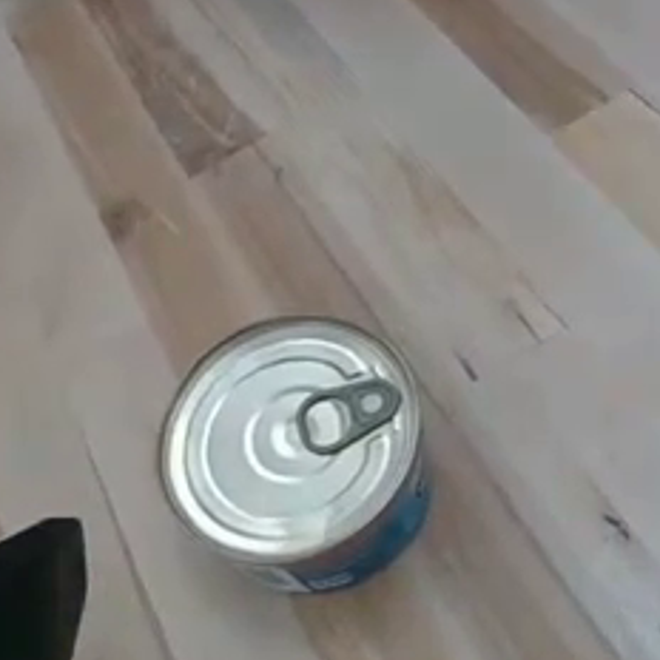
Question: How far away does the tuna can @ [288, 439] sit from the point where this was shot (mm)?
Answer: I'd say 293 mm.

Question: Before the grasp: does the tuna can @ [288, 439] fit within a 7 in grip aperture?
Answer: Yep

